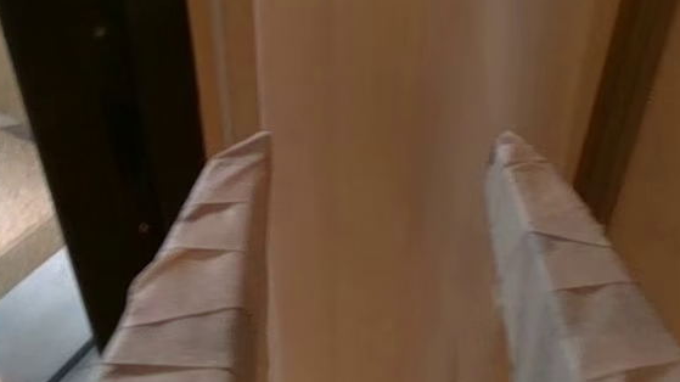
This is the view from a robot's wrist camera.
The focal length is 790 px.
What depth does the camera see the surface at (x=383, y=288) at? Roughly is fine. 414 mm
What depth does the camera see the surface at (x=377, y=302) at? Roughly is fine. 423 mm
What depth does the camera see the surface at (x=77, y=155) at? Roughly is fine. 559 mm
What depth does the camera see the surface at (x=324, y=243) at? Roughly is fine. 408 mm
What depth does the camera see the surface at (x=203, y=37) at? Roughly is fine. 495 mm
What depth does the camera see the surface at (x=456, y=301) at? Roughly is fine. 358 mm
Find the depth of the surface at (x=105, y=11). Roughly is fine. 492 mm
